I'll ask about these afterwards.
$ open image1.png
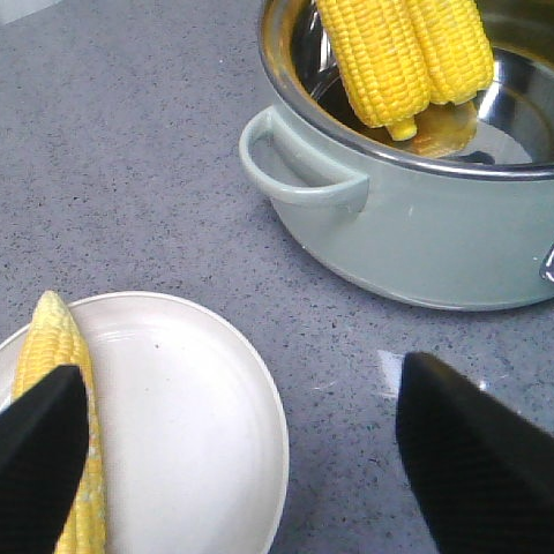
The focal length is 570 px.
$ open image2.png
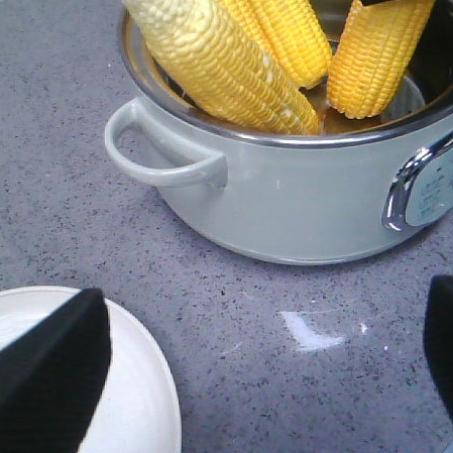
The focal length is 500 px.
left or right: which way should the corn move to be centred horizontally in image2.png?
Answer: left
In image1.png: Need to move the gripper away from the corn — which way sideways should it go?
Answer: left
